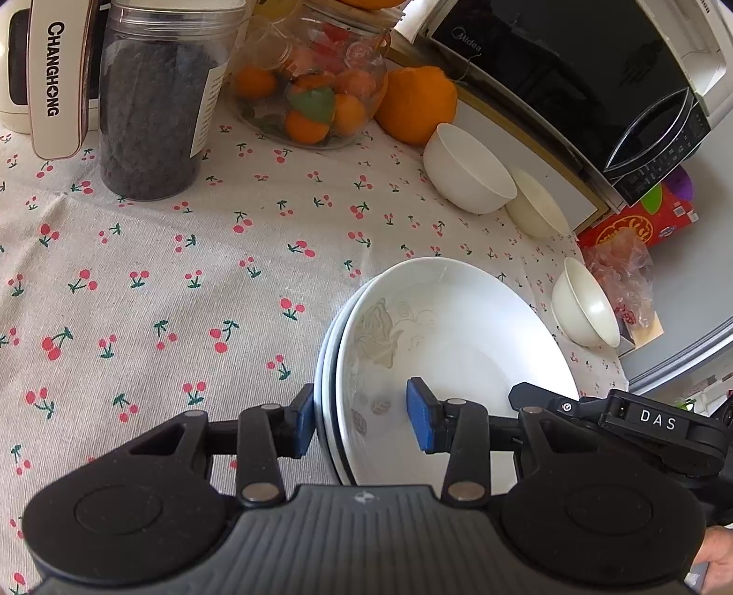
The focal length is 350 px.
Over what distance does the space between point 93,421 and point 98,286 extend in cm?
6.6

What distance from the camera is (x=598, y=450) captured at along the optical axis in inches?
2.52

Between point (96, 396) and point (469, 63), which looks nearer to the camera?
point (96, 396)

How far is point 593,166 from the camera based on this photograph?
40.8 cm

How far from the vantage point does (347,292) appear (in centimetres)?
20.7

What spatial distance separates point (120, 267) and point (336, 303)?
4.81 inches

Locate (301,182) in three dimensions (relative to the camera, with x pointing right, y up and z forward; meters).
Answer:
(-0.047, 0.083, 0.238)

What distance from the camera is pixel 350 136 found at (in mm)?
289

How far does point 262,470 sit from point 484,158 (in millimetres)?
389

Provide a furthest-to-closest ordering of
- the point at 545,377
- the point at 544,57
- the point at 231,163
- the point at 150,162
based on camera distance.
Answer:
the point at 544,57
the point at 231,163
the point at 545,377
the point at 150,162

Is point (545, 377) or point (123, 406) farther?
point (545, 377)

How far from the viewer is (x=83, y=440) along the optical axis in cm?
9.8

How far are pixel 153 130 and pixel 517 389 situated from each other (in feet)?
0.80

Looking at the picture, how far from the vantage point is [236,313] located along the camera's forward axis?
0.544ft

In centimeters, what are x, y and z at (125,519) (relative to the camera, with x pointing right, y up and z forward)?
(-4.3, -3.9, 4.1)

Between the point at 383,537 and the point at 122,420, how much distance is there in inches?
4.90

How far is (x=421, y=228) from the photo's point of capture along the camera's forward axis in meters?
0.29

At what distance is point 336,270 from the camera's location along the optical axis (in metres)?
0.21

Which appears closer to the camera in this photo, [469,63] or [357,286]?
[357,286]

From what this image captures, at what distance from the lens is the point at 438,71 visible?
31.1 centimetres

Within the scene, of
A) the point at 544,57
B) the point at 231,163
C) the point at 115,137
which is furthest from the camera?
the point at 544,57

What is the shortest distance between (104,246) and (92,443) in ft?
0.33

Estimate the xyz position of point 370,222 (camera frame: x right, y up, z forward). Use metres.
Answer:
(0.003, 0.055, 0.254)
